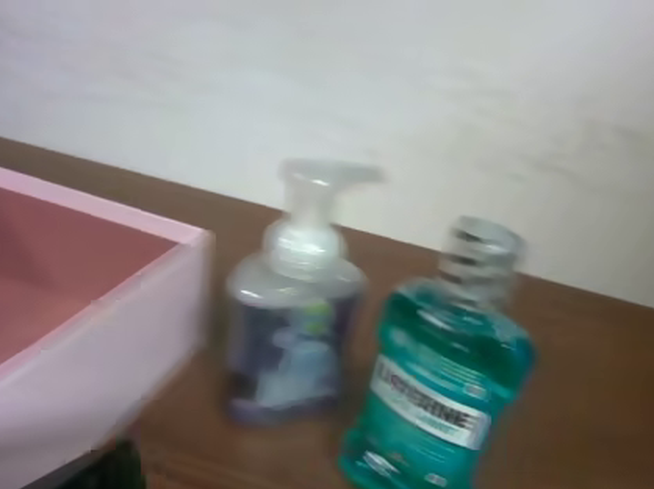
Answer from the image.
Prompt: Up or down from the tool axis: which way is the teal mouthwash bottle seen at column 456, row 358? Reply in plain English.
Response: Move down.

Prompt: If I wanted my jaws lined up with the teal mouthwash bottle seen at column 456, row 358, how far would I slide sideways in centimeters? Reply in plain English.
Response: Estimate: 3.1 cm to the right.

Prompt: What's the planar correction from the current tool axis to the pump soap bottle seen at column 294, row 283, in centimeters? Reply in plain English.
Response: Go 5.2 cm to the left and 4.9 cm down.

